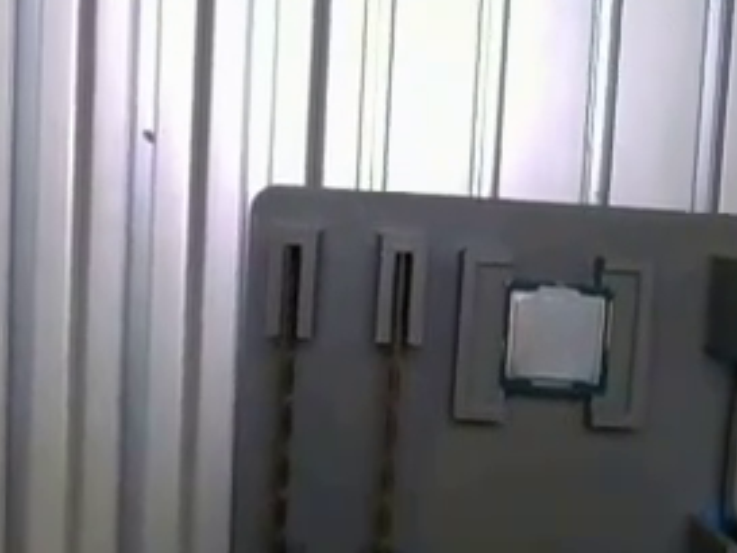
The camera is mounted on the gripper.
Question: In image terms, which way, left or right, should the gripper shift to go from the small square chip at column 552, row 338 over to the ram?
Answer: left

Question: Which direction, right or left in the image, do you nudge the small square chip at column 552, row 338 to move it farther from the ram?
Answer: right

